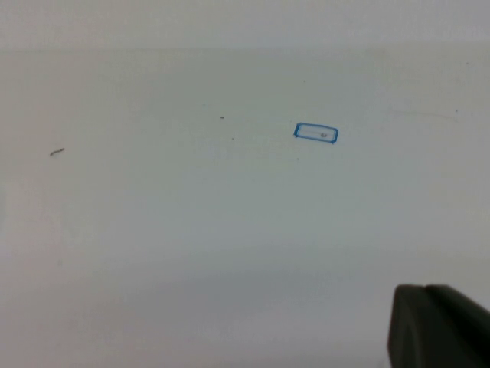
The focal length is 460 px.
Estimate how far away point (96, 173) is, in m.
0.369
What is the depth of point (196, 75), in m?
0.487
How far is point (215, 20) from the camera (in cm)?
50.4
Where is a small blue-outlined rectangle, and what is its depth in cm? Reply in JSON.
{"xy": [315, 132], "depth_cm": 42.3}
